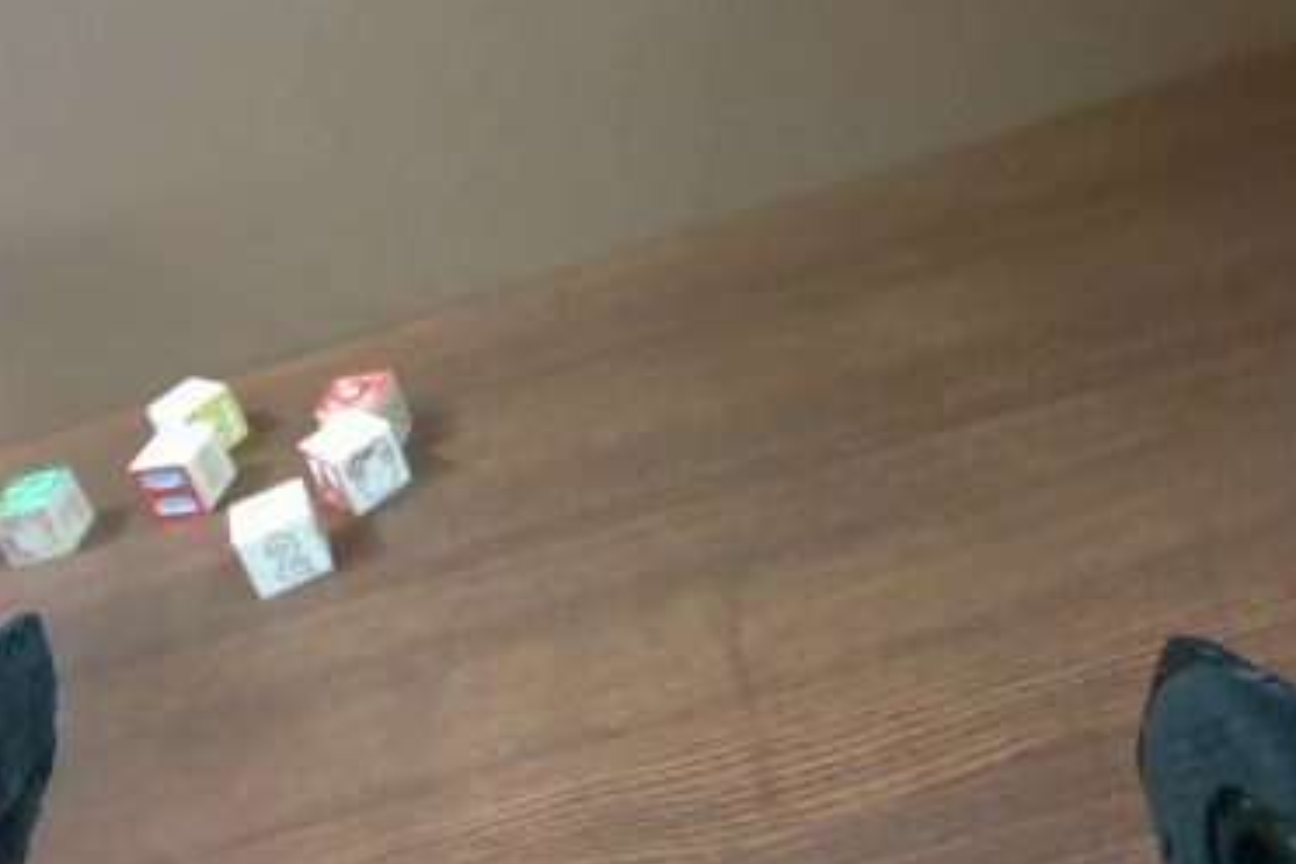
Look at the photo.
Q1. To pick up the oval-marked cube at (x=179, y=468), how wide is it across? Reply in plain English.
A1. It's about 4.0 centimeters across.

